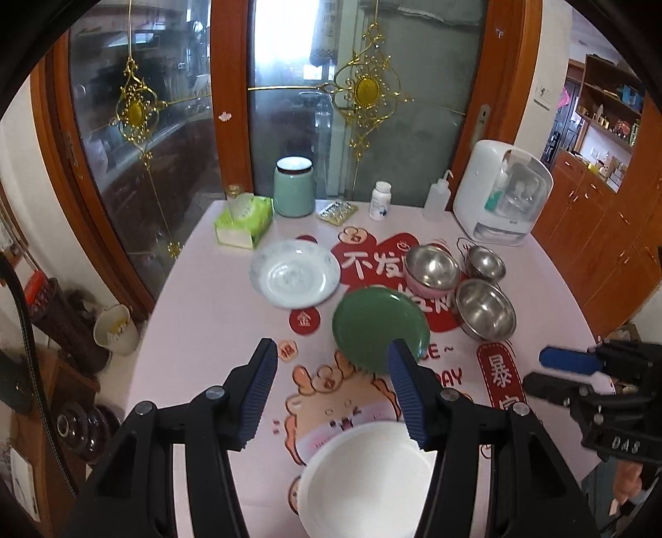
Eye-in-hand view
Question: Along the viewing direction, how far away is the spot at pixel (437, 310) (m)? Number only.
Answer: 0.482

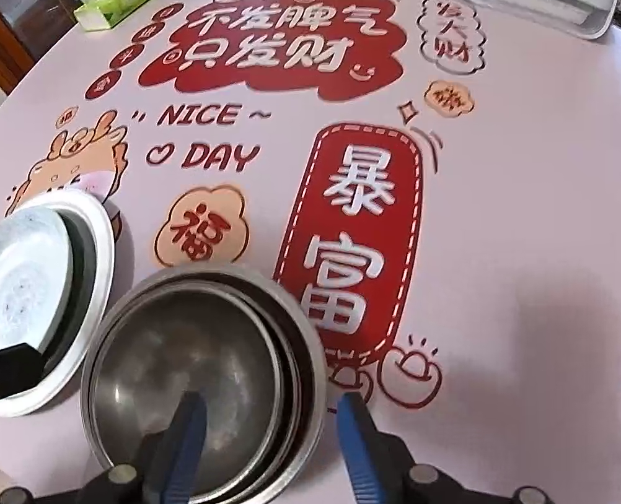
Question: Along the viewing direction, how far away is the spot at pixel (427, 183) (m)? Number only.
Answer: 0.290

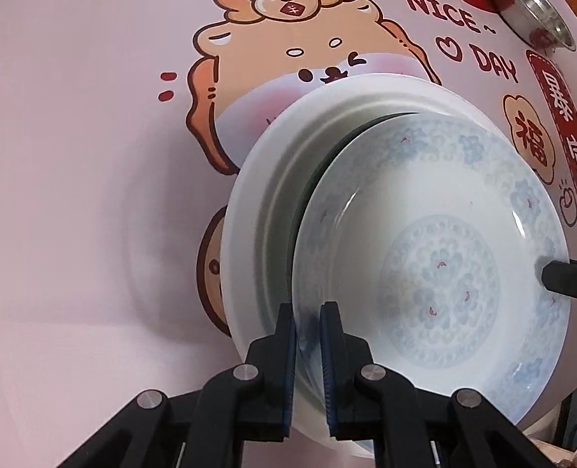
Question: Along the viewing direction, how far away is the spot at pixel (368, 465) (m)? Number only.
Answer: 0.145

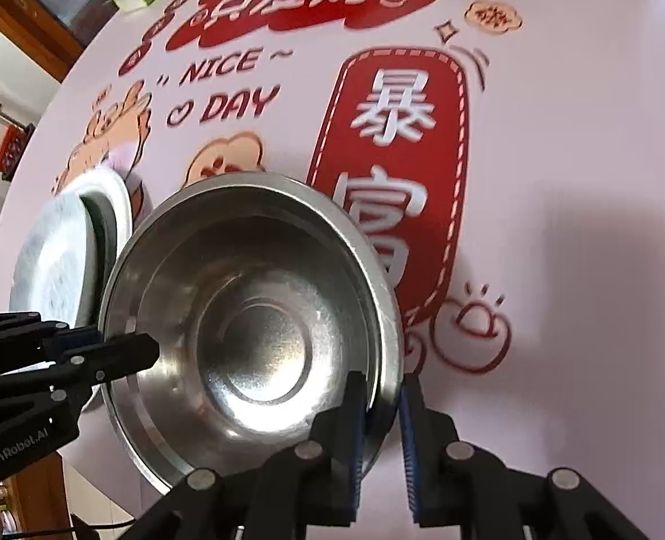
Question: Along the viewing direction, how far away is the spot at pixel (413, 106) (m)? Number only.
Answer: 0.208

